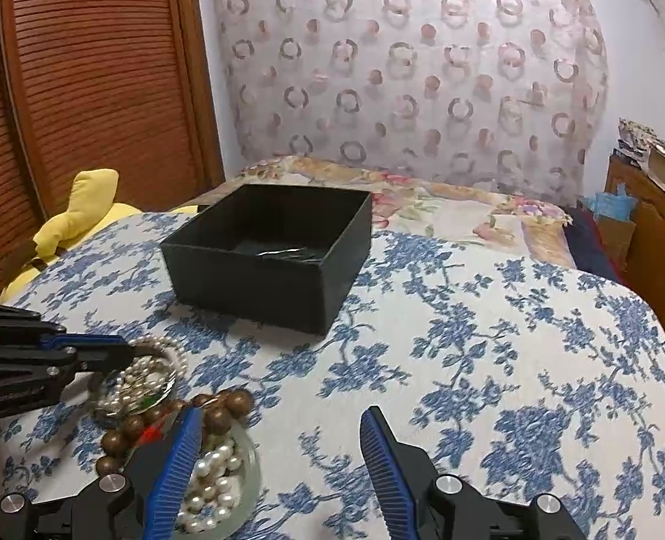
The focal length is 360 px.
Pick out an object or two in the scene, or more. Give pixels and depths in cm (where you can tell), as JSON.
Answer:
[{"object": "flowered cover", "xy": [444, 196], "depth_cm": 126.1}, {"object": "jade bangle", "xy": [251, 480]}]

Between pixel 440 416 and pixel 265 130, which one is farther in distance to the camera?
pixel 265 130

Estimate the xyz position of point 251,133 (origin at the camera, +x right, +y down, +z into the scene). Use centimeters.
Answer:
(-50.7, -92.7, 221.9)

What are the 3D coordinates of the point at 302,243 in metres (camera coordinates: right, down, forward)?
(-0.028, -0.025, 0.338)

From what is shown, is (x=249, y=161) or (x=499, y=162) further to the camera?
(x=249, y=161)

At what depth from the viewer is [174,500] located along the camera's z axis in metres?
0.070

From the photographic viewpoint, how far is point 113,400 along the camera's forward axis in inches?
7.07

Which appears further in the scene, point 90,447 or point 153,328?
point 153,328

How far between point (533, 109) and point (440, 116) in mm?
557

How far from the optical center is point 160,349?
215 millimetres

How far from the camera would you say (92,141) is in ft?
2.676

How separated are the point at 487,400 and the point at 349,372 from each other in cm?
8.6

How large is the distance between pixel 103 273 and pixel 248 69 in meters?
2.117

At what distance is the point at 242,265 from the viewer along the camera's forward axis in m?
0.219

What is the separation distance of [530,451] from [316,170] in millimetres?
1383

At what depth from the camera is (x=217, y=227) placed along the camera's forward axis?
11.90 inches

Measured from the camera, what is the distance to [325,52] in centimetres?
181.8

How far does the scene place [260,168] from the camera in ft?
4.640
